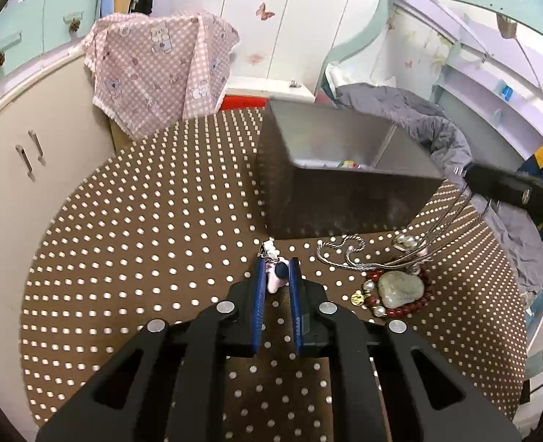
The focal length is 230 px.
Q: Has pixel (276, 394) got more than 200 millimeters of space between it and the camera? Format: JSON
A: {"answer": false}
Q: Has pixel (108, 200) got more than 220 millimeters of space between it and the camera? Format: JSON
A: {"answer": false}
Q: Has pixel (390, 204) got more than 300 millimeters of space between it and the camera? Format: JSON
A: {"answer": false}
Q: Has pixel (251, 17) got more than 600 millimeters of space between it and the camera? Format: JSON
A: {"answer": true}
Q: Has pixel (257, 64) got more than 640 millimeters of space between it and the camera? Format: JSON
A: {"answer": true}
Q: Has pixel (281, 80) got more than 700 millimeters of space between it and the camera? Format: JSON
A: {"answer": true}
